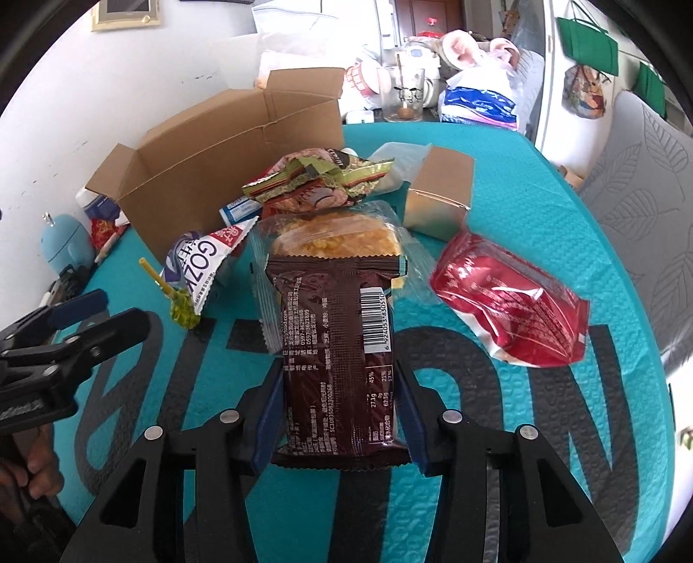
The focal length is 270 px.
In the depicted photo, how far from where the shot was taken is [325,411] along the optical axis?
95 mm

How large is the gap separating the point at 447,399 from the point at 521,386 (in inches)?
1.80

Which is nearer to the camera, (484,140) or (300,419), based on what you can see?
(300,419)

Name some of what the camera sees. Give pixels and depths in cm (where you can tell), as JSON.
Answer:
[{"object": "small brown carton", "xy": [438, 198], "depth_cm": 16.4}, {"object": "red packet", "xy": [511, 303], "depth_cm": 12.2}, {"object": "dark brown snack packet", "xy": [342, 359], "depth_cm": 10.1}, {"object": "clear-wrapped yellow cake", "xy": [338, 236]}]

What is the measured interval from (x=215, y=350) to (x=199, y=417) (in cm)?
4.6

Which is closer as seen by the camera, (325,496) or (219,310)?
(325,496)

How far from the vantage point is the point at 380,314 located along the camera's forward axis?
0.11m

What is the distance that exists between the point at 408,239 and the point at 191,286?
5.85 inches

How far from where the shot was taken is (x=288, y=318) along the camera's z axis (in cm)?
10.7

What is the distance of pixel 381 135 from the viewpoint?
1.074 ft

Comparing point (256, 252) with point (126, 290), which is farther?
point (126, 290)

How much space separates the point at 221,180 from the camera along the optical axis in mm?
206

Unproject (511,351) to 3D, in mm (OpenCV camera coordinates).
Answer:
(90, 29, 119)

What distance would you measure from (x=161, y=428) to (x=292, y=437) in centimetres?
5.1

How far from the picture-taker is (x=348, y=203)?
17.9 centimetres

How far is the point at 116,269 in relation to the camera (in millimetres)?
246

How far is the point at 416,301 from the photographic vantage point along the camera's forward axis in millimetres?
161

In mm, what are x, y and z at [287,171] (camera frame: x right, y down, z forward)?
(-37, -85, 166)
